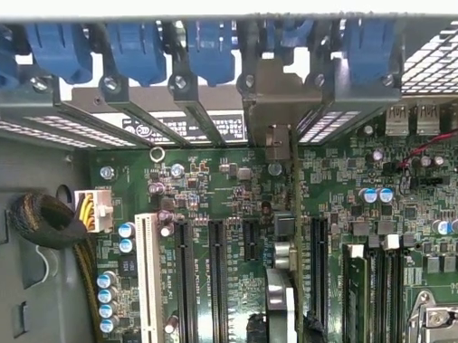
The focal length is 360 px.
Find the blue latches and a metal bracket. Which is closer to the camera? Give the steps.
Blue latches: at (213, 44), depth ~ 9.0 cm
Metal bracket: at (276, 113), depth ~ 12.5 cm
Compare the depths: 9.0 < 12.5
Closer: blue latches
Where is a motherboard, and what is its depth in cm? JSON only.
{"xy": [412, 199], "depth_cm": 21.9}
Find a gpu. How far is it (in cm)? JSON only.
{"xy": [281, 309], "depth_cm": 13.3}
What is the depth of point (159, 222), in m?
0.210
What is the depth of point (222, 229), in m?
0.217
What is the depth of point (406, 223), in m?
0.220
